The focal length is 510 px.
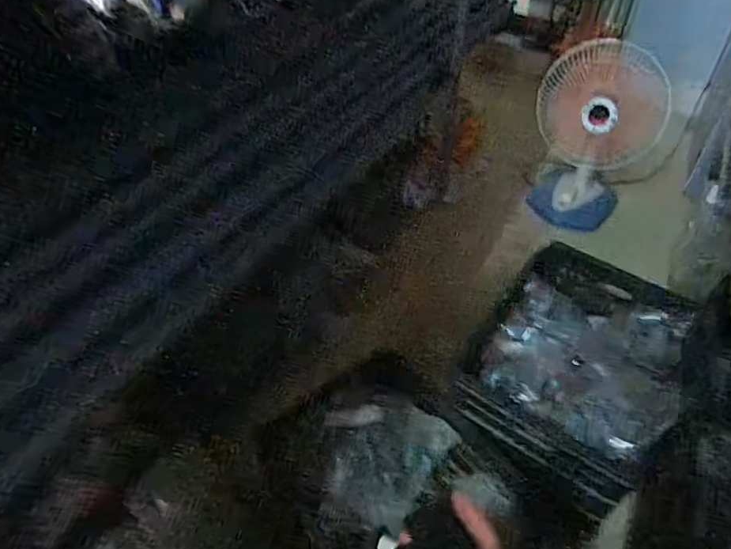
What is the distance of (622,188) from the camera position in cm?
197.3

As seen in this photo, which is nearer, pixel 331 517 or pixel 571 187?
pixel 331 517

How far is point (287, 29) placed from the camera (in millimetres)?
1299

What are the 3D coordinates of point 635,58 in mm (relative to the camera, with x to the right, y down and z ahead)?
(957, -761, 1716)

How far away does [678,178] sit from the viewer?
187.5 cm

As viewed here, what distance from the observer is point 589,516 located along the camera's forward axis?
0.844 meters

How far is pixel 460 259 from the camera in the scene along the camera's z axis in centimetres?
192.1

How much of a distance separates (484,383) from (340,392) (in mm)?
281

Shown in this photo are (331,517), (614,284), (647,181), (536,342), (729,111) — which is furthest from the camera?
(647,181)

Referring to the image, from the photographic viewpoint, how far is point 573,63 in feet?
5.049

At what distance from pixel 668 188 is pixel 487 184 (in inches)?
28.97

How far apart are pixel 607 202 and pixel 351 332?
1308 mm

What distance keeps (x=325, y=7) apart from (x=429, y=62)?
0.973 ft

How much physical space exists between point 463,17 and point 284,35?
1.549ft

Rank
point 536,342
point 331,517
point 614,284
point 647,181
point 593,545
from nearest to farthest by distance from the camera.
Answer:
point 593,545
point 331,517
point 536,342
point 614,284
point 647,181

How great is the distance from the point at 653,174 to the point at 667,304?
1099 mm

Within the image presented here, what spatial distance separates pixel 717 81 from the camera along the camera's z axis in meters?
1.704

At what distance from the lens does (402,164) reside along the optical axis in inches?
54.81

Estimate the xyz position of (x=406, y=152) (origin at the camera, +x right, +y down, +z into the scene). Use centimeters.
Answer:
(11.8, -33.1, 139.8)

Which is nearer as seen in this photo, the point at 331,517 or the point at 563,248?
the point at 331,517

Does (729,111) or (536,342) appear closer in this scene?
(536,342)

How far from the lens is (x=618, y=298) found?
1094 mm

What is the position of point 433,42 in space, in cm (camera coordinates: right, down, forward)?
(18.8, -62.1, 137.5)
